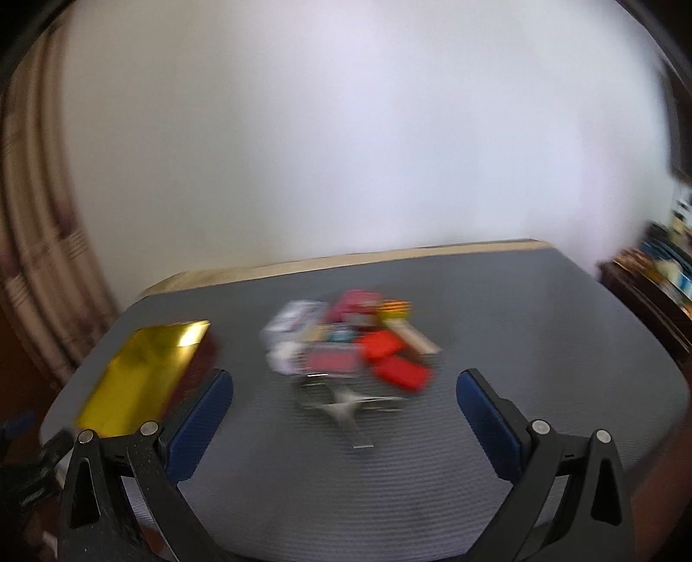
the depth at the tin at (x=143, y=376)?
~35.5 cm
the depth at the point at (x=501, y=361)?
~31.6 cm
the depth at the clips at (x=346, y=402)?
~30.4 cm
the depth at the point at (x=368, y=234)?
~63.8 cm
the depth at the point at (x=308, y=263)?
~66.7 cm
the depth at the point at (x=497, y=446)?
~6.9 cm
